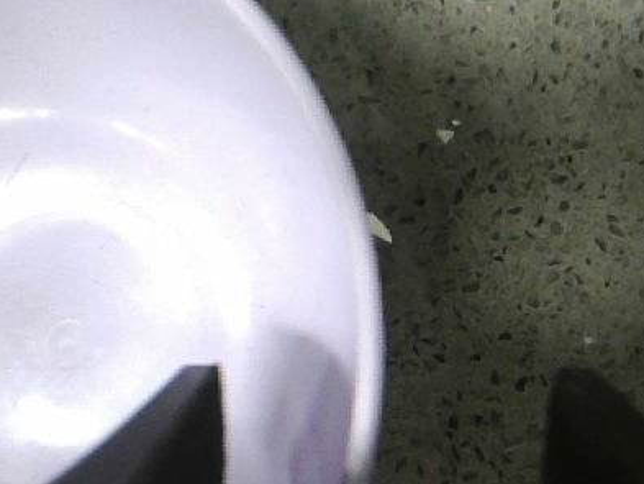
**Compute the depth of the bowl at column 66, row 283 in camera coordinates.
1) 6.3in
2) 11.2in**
1

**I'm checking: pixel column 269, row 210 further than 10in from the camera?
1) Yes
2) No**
2

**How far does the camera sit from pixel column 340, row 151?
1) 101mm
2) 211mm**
1

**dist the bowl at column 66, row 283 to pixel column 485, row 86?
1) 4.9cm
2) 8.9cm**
2

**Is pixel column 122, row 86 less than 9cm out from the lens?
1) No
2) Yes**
1

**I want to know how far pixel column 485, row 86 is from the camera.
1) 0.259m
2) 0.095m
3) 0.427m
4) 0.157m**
4

